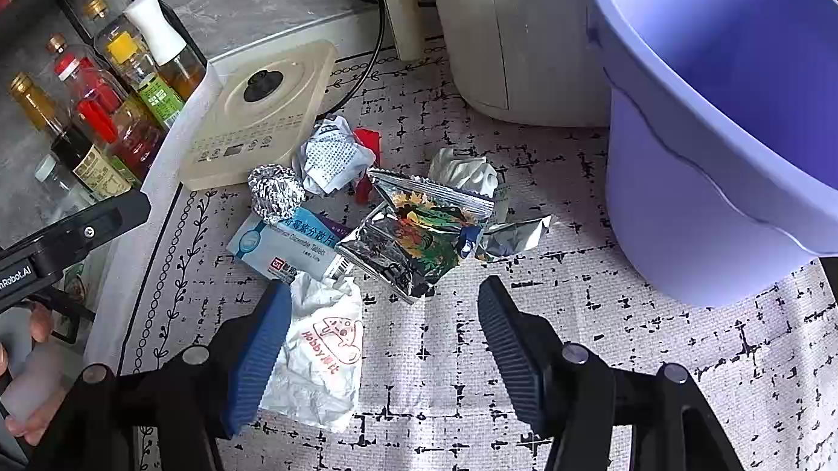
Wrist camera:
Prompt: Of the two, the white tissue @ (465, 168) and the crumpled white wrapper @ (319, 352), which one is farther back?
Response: Probably the white tissue.

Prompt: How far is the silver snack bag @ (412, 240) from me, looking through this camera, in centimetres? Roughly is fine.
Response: 22 centimetres from the camera.

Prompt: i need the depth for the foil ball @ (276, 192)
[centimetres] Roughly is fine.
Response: 28 centimetres, roughly.

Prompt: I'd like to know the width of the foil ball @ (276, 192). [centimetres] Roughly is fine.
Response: About 4 centimetres.

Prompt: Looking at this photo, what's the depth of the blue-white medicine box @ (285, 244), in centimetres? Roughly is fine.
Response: Somewhere near 28 centimetres.

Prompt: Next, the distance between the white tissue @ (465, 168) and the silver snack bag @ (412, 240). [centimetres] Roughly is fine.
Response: Looks like 7 centimetres.

